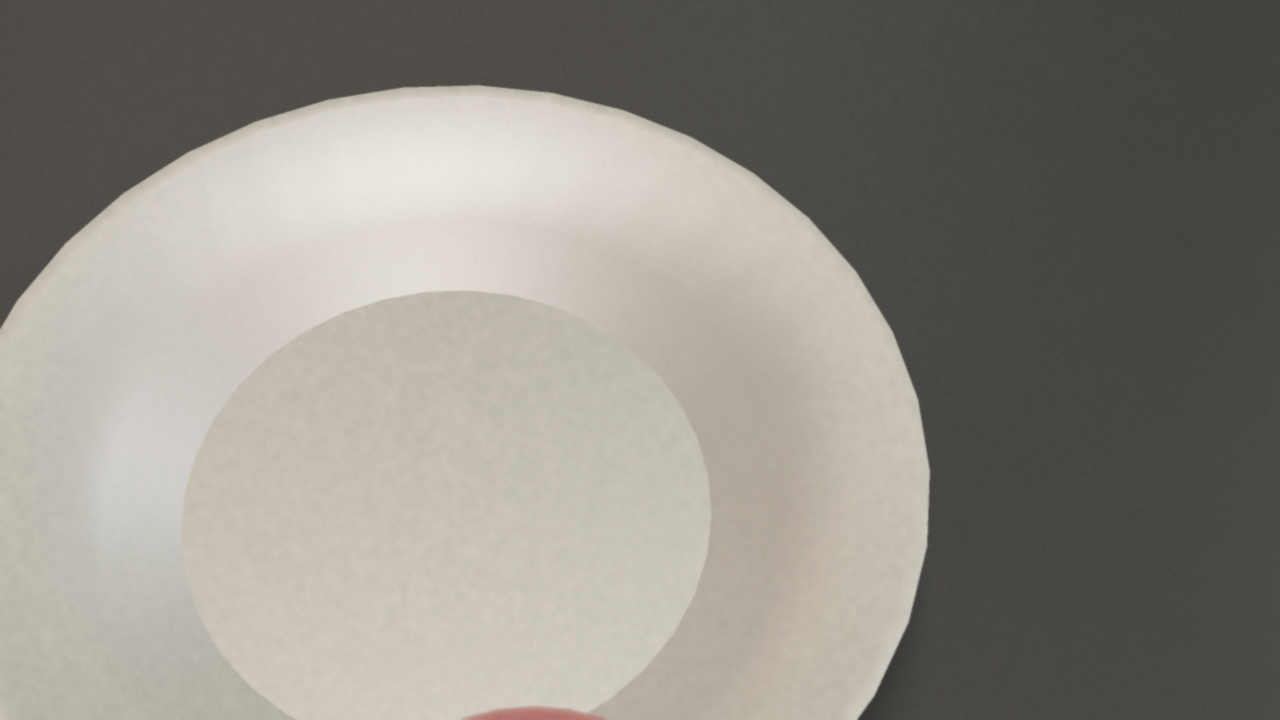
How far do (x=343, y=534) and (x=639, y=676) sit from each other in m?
0.06

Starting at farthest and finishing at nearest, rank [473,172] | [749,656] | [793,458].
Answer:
[473,172]
[793,458]
[749,656]

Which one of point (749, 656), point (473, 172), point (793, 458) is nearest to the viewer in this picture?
point (749, 656)

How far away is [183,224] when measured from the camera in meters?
0.36

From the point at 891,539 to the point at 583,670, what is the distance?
0.188 feet

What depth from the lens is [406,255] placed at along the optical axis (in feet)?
1.22

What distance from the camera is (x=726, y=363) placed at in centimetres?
35.7

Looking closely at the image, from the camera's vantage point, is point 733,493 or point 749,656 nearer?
point 749,656

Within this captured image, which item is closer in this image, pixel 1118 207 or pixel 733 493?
pixel 733 493

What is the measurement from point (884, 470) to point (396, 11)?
0.16 metres

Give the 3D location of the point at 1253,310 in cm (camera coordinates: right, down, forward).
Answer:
(12.1, -1.0, 37.8)

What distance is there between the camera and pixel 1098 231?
1.273 ft

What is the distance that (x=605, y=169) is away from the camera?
37.2 centimetres

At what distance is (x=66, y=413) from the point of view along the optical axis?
1.119 ft

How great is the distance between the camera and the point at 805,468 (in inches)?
13.44

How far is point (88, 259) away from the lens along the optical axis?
0.35m

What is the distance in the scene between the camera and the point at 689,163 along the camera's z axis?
36.8 centimetres

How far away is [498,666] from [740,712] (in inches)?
1.71

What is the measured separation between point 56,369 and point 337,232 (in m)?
0.06

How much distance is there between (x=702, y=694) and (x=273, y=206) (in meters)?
0.13

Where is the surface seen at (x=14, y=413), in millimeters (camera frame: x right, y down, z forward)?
(-110, 9, 336)

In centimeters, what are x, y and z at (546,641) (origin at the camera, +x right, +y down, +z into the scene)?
(-1.6, 4.9, 33.1)

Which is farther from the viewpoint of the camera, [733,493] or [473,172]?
[473,172]
